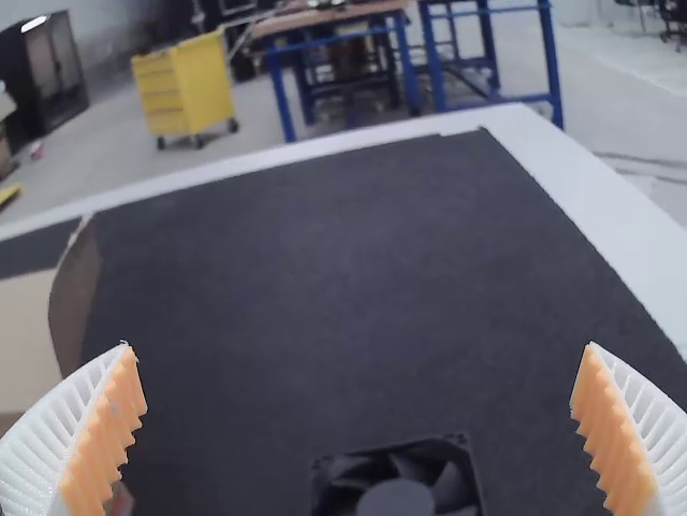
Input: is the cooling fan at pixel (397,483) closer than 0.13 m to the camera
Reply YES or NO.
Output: NO.
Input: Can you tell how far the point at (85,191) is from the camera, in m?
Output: Around 3.37 m.
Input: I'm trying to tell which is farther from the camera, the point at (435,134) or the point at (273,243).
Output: The point at (435,134).
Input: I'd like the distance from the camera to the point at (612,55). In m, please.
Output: Around 4.18 m.
